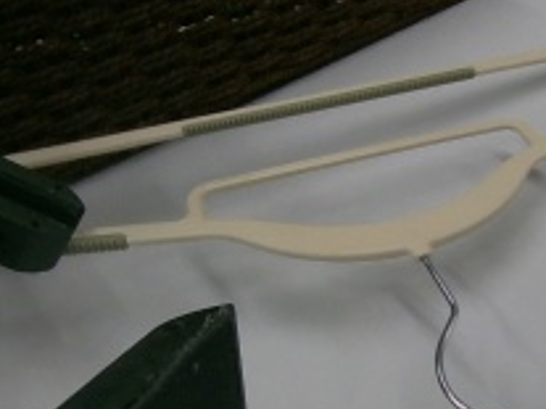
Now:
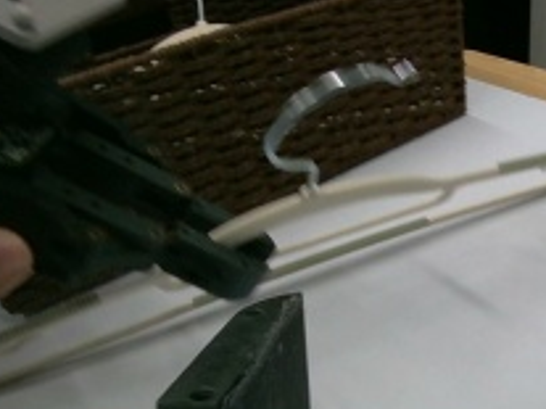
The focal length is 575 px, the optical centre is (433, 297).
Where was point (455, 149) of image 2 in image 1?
[475, 30]
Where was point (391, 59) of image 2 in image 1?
out of view
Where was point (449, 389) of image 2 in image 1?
[489, 326]
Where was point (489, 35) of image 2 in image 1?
out of view
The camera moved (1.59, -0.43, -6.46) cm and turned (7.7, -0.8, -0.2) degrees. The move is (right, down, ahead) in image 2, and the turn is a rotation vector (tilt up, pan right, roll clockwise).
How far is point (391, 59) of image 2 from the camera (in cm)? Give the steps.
Same point in image 1: out of view, so can't triangulate
Depth by eye ≈ 42.9 cm
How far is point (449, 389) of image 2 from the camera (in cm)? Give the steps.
Same point in image 1: (489, 326)
Lens distortion: small
Without the rotation = (489, 326) rotated by (-7.7, 0.8, 0.2) degrees = (498, 405)
Disparity in x = 498 - 449 = 49 px
Pixels from centre = 498 - 433 = 65 px
Depth = (focal length * move right - pixels from centre * move ahead) / disparity = (575 * 1.59 - 65 * (-6.46)) / 49 = (914.25 - (-419.9)) / 49 = 1334.15 / 49 = 27.2 cm
